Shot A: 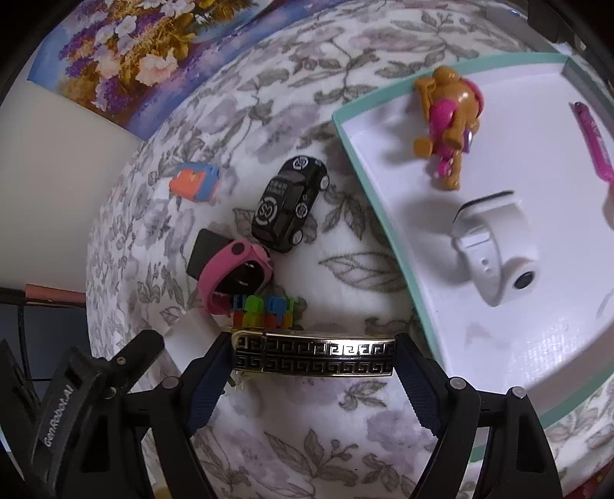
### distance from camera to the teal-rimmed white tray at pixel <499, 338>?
About 4 in

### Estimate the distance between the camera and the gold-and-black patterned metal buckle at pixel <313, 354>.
About 4 in

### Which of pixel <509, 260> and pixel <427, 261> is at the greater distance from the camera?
Pixel <427, 261>

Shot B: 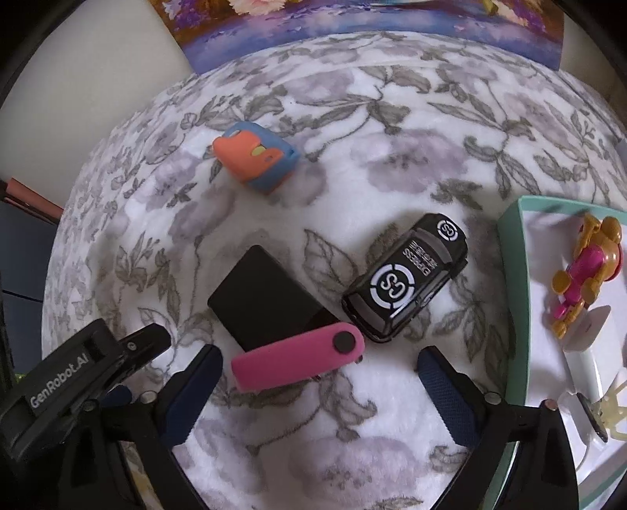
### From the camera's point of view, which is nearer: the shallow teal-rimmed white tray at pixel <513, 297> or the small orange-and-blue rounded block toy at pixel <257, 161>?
The shallow teal-rimmed white tray

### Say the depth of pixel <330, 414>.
About 5 in

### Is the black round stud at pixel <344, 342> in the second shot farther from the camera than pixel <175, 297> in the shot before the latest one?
No

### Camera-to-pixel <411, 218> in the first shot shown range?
About 5 in

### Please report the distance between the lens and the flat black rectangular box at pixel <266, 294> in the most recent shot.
About 4 in

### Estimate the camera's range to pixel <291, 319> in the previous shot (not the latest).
About 6 in

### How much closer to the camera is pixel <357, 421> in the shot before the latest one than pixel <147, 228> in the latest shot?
2 in

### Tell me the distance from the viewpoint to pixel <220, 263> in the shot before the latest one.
About 5 in

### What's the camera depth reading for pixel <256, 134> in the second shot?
About 6 in

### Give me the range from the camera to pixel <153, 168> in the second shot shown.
About 8 in

